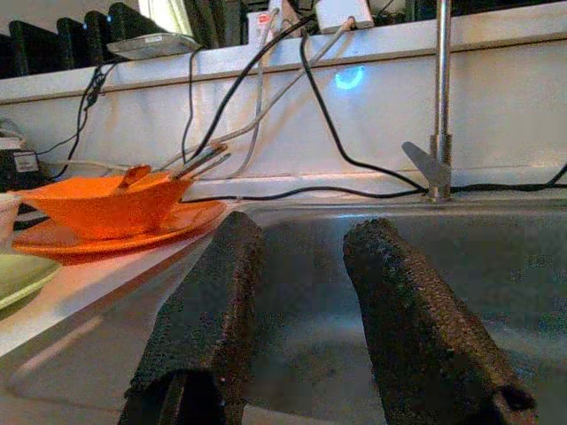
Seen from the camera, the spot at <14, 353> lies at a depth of 19 centimetres.
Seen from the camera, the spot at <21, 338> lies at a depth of 21 centimetres.
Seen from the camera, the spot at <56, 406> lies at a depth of 15 centimetres.
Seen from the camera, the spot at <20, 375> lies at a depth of 17 centimetres.
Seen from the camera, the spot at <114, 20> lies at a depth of 63 centimetres.
